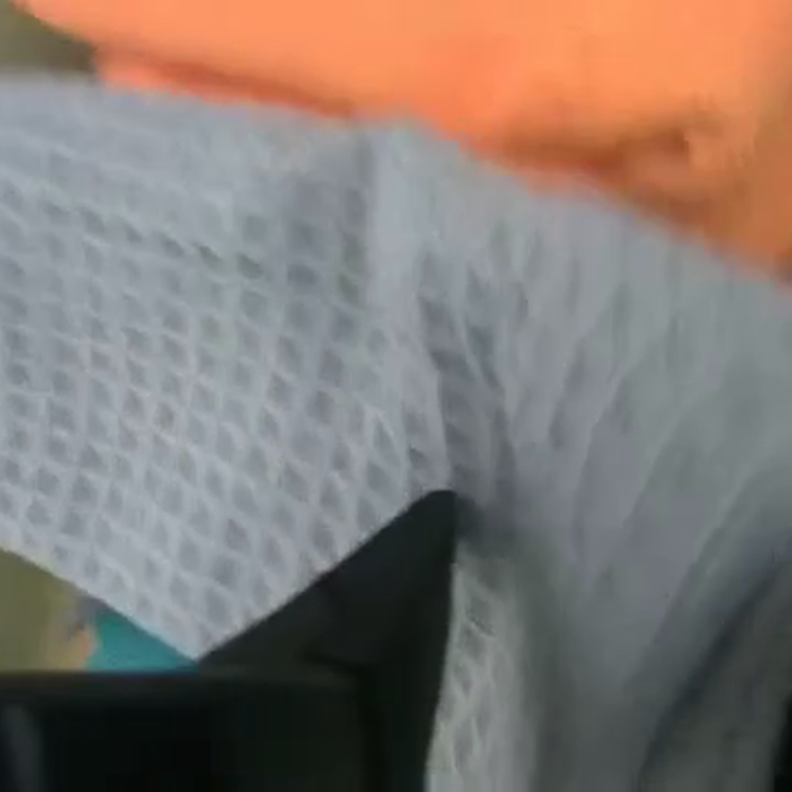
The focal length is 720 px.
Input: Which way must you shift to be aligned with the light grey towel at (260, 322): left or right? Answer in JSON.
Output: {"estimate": "left"}
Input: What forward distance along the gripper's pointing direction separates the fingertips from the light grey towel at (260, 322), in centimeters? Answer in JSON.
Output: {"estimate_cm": 2.4}
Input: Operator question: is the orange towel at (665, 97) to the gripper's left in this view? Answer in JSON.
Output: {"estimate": false}
